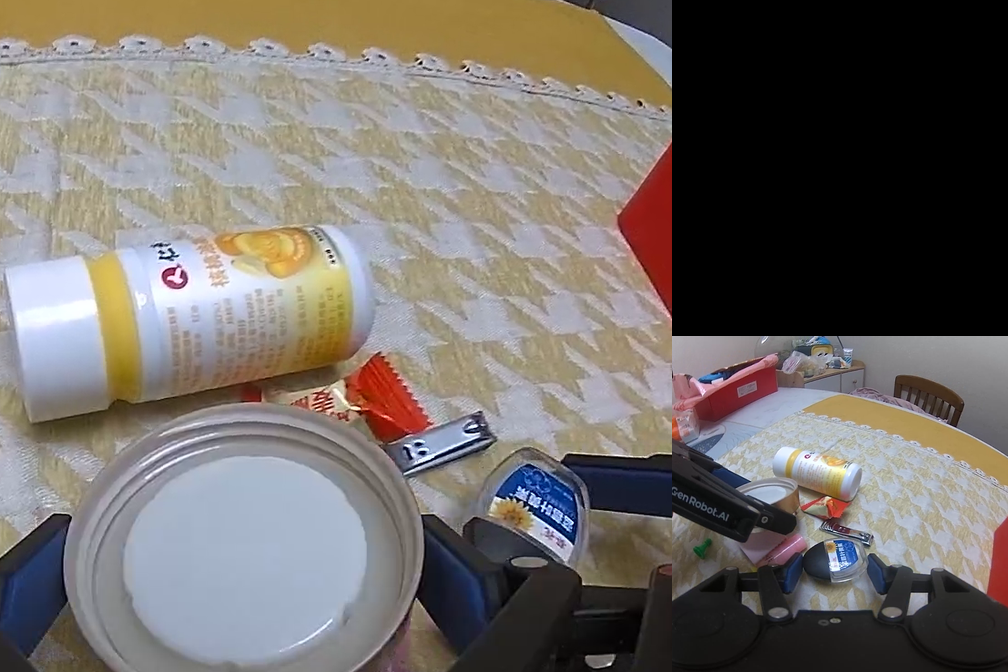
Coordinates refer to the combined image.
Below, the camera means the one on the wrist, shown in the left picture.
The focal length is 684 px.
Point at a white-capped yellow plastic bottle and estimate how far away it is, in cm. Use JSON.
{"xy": [188, 318], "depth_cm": 18.2}
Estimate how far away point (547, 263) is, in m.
0.29
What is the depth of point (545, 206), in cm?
32.1
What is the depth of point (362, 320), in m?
0.20
